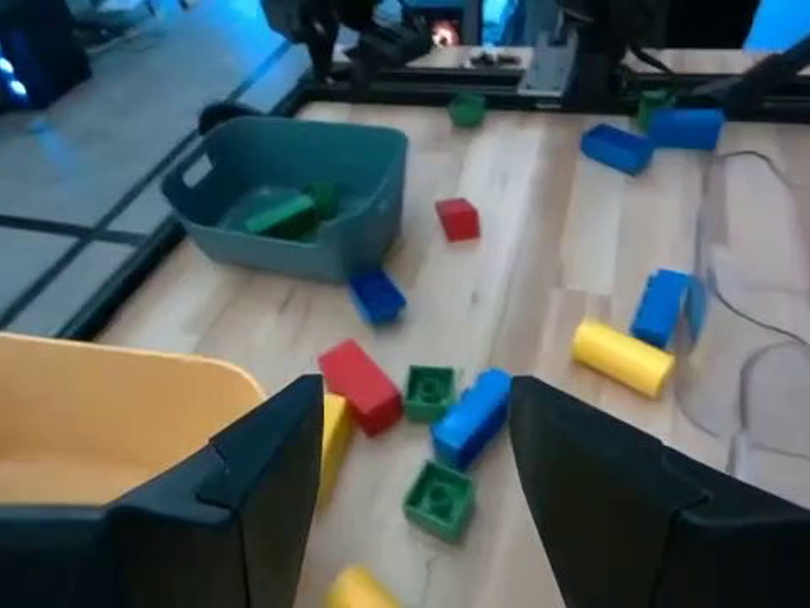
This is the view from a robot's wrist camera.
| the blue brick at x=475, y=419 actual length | 7.0 cm. |
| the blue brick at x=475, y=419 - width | 3.1 cm. |
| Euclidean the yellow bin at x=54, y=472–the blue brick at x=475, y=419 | 28.6 cm. |
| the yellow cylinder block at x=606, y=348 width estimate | 3.0 cm. |
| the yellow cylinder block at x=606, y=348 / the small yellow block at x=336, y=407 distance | 18.3 cm. |
